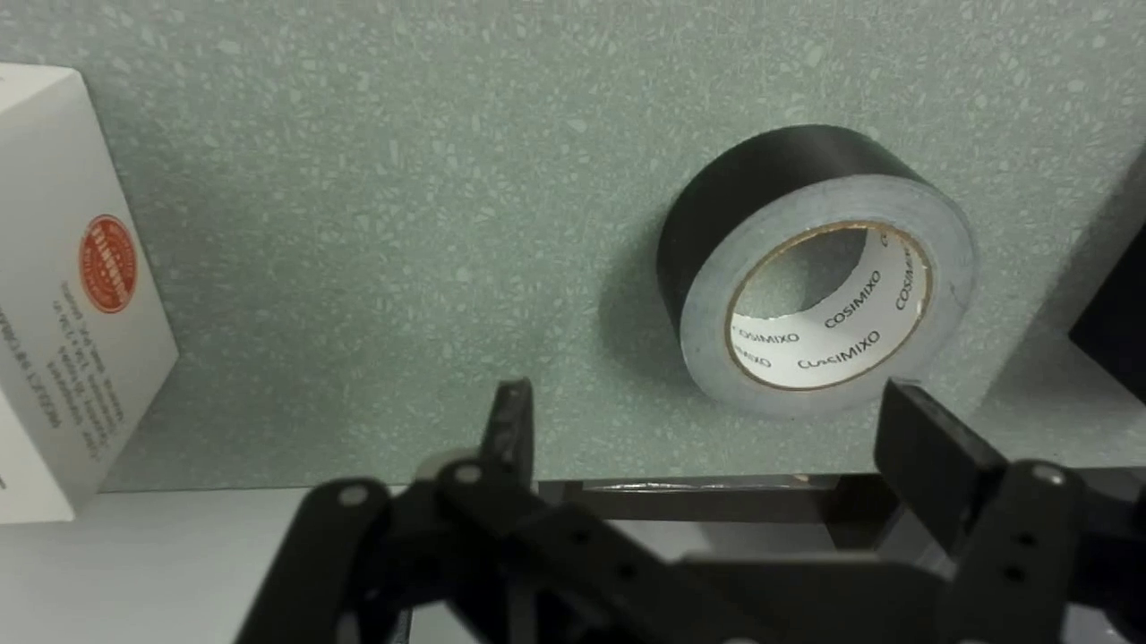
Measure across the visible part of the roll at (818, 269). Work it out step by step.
True size ≈ 12.4 cm
Edge pixels: (770, 131), (864, 400)
Size in the image = √((864 − 770)² + (400 − 131)²) = 285 px
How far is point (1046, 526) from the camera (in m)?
0.09
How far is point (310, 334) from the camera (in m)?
0.31
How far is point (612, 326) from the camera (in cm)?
31.9
